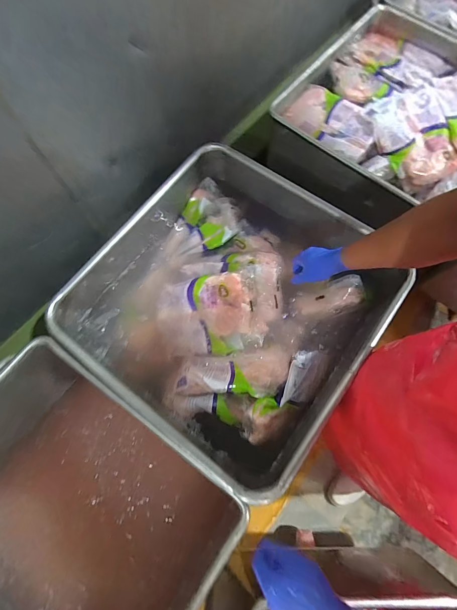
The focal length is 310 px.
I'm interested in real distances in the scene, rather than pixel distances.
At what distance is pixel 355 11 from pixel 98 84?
1.074 m

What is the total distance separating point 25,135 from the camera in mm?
592

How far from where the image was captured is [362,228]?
0.776 meters

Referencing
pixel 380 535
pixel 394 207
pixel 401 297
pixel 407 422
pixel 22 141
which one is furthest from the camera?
pixel 380 535

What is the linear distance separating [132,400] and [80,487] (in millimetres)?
480

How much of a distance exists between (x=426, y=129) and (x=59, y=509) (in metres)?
1.577

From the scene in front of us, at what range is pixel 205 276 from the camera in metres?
0.891

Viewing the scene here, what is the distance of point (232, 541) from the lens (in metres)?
0.607

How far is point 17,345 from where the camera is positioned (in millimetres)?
806

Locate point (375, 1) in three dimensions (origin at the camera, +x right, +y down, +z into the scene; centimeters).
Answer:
(53.0, -109.0, 111.7)

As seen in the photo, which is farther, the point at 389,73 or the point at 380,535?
the point at 380,535

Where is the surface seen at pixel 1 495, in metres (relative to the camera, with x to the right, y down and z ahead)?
(-0.672, 0.565, 0.921)

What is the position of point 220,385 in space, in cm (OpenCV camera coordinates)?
(-1.9, 19.9, 77.0)

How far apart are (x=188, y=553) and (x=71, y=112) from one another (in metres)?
1.137

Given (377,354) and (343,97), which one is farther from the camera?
(343,97)

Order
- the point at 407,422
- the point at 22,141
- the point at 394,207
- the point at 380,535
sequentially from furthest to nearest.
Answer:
the point at 380,535
the point at 394,207
the point at 22,141
the point at 407,422

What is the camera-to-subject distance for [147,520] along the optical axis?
0.908 m

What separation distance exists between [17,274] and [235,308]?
22.82 inches

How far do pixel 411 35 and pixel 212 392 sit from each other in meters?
1.370

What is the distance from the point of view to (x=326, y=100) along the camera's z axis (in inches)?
39.71

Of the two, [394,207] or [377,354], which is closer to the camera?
[377,354]

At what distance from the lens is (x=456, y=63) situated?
1033 mm

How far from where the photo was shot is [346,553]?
36.43 inches
